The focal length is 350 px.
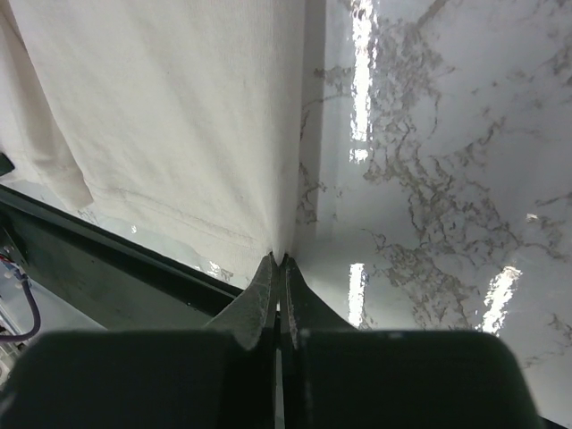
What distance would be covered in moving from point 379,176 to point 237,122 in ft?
0.169

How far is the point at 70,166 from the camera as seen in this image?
0.199 metres

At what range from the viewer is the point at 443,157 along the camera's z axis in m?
0.094

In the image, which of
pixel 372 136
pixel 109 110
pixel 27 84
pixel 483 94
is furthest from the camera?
pixel 27 84

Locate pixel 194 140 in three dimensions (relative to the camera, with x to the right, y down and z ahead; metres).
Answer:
(-0.036, -0.030, 0.138)

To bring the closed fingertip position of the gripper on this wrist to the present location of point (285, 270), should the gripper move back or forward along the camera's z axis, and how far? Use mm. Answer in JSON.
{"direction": "back", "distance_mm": 23}

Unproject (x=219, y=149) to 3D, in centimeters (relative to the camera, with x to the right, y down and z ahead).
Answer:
(-2.5, -2.5, 13.3)

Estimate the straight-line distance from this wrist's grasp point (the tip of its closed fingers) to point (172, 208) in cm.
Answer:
6.3

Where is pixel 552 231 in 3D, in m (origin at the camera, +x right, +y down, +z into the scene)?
(0.069, 0.004, 0.089)

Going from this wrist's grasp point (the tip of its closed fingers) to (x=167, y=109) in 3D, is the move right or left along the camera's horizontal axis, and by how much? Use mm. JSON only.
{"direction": "left", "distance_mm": 44}

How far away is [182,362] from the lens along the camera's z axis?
0.032m

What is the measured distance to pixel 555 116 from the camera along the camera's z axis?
77 millimetres

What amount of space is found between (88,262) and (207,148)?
22.1 centimetres

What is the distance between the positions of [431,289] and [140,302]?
23.2cm

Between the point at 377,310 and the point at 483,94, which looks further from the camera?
the point at 377,310

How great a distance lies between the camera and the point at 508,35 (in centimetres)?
7.4

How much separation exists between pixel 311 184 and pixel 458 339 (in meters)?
0.094

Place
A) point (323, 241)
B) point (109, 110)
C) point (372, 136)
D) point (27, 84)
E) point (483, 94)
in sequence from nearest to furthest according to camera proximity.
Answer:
point (483, 94)
point (372, 136)
point (323, 241)
point (109, 110)
point (27, 84)

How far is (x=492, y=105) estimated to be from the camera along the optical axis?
0.269 ft

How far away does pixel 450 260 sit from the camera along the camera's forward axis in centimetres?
11.0

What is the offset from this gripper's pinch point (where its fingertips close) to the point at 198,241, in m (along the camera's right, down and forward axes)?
(-0.041, -0.007, 0.029)

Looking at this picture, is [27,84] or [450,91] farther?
[27,84]

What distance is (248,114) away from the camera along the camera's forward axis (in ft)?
0.381

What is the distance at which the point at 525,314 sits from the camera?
10.6 cm

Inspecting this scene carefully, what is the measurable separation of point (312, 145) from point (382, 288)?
60 millimetres

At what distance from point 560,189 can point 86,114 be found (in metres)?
0.189

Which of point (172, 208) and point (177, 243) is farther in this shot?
point (177, 243)
